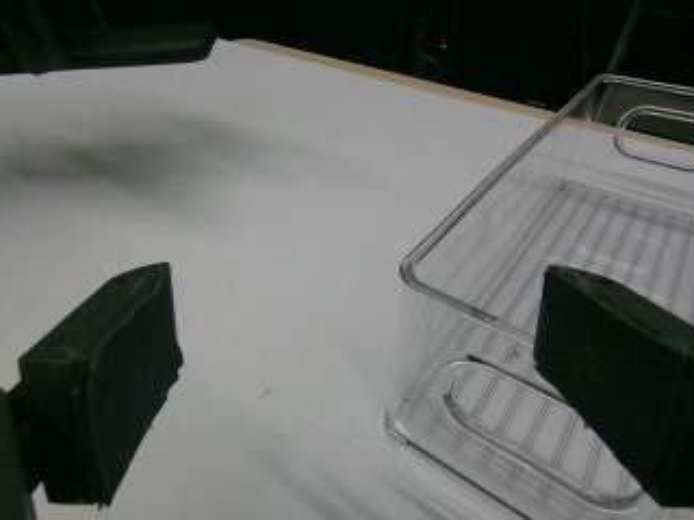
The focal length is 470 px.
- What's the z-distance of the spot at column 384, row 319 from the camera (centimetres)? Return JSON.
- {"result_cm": 22.3}
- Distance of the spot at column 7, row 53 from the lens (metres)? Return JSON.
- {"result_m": 0.257}
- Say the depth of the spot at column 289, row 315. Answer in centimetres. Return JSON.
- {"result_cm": 22.2}
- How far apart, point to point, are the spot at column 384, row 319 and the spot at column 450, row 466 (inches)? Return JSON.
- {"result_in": 2.9}
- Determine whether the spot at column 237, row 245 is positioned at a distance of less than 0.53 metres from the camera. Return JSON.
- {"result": true}
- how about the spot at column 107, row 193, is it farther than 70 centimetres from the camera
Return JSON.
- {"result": false}
